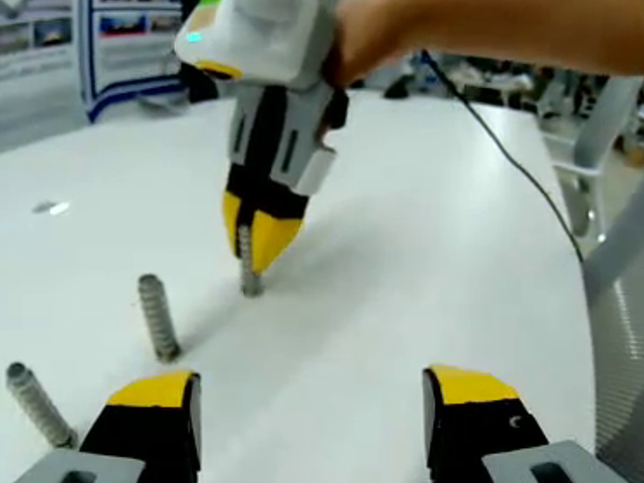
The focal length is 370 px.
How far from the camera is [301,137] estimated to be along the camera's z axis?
0.669 ft

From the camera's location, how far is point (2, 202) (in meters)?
0.392

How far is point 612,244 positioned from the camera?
263 mm

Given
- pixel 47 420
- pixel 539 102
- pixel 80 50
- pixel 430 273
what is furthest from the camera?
pixel 539 102

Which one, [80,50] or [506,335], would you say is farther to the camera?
[80,50]

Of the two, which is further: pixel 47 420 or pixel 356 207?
pixel 356 207

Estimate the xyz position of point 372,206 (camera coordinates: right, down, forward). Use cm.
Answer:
(5.8, -4.0, 41.8)

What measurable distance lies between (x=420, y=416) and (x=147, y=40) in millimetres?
2576

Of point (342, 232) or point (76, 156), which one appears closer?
point (342, 232)

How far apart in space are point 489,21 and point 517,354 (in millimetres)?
210

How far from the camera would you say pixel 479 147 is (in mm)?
709

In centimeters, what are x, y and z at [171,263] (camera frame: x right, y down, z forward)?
(-12.8, 2.1, 29.7)

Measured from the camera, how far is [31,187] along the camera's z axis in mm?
454

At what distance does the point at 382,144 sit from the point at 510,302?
0.500 meters

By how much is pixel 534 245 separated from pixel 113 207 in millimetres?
480

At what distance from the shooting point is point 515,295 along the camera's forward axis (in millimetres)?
265

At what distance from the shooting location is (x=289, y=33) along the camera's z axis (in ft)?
0.525

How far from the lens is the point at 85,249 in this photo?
30.6 cm

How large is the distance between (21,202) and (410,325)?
0.523m

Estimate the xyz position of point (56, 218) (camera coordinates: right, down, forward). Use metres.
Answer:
(-0.320, -0.020, 0.359)

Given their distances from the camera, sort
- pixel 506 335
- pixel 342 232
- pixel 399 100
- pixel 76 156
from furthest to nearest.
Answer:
pixel 399 100 > pixel 76 156 > pixel 342 232 > pixel 506 335

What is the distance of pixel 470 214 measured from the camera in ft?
1.318

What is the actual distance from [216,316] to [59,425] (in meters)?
0.133
